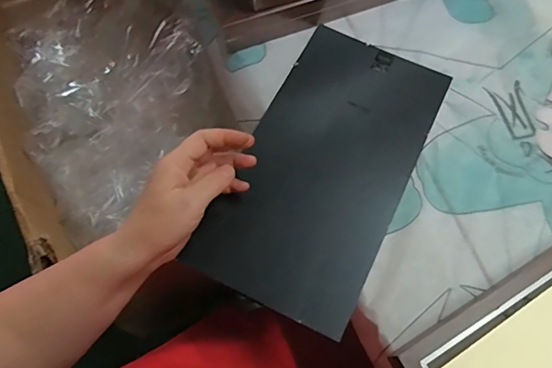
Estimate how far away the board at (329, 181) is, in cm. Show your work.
Edge pixels: (388, 51), (260, 303)
Actual size: about 29.9 cm
Size in the image = sqrt((388 - 260)^2 + (303 - 51)^2) = 283 px
Focal length: about 450 px
Depth = focal length * actual size / size in the image = 450 * 29.9 / 283 = 47.5 cm
